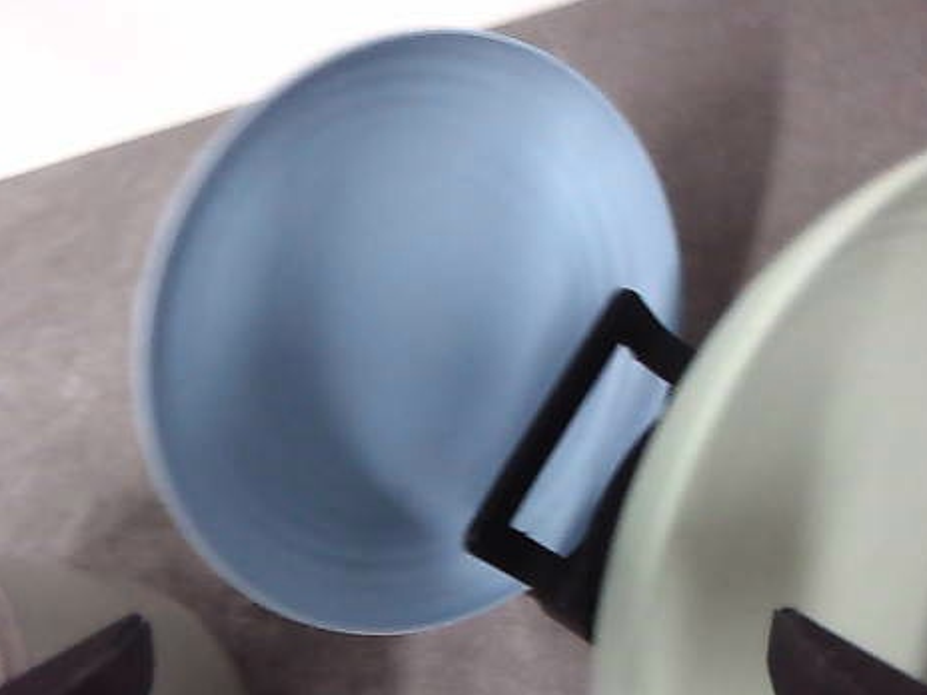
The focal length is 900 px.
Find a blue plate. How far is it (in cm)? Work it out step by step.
Pixel: (390, 252)
Edges: (238, 585), (544, 54)
Apparent size = sqrt((544 - 238)^2 + (585 - 54)^2) = 613 px
Real size ≈ 19.2 cm
Depth = focal length * real size / apparent size = 900 * 19.2 / 613 = 28.2 cm
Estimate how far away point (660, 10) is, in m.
0.45
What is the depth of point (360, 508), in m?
0.32
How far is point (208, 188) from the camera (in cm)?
25.4
